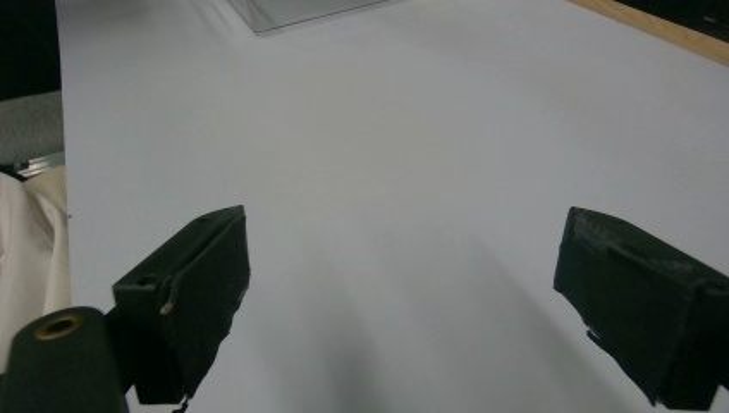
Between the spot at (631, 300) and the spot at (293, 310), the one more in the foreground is the spot at (631, 300).
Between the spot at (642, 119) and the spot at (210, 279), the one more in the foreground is the spot at (210, 279).
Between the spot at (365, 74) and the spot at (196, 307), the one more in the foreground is the spot at (196, 307).
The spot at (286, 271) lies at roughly 0.197 metres from the camera.
